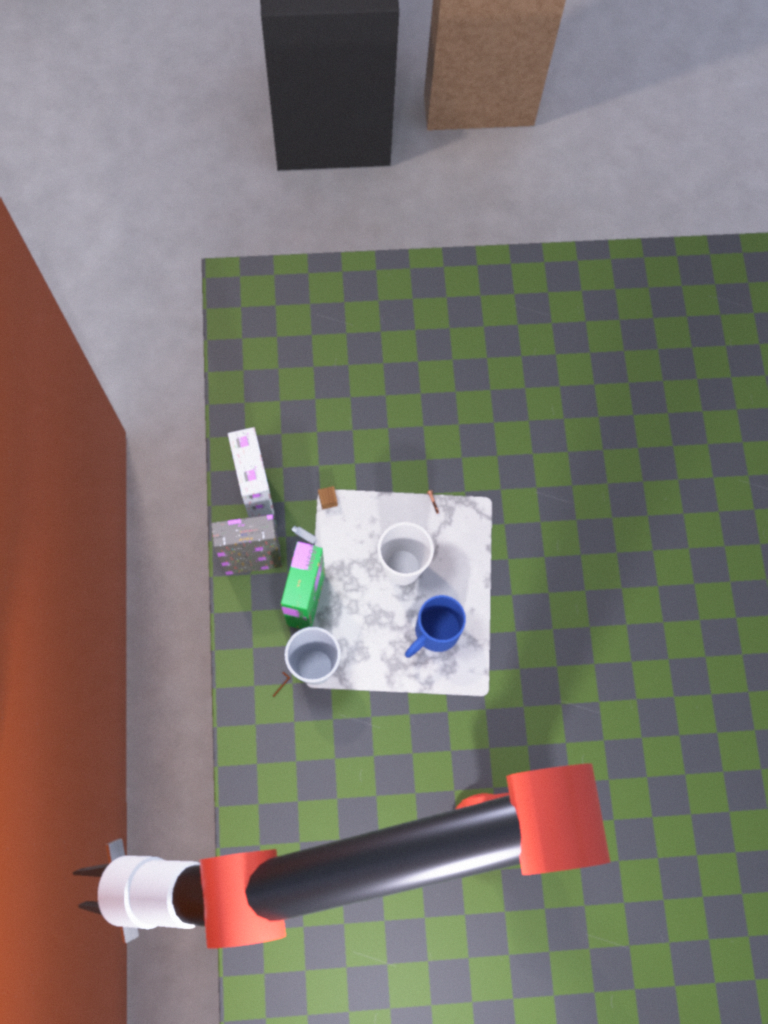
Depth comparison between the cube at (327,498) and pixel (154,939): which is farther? pixel (154,939)
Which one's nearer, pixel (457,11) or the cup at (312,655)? cup at (312,655)
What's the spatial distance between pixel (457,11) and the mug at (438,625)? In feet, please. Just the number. 4.9
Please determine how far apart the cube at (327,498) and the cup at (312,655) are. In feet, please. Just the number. 0.8
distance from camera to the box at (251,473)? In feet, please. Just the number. 5.1
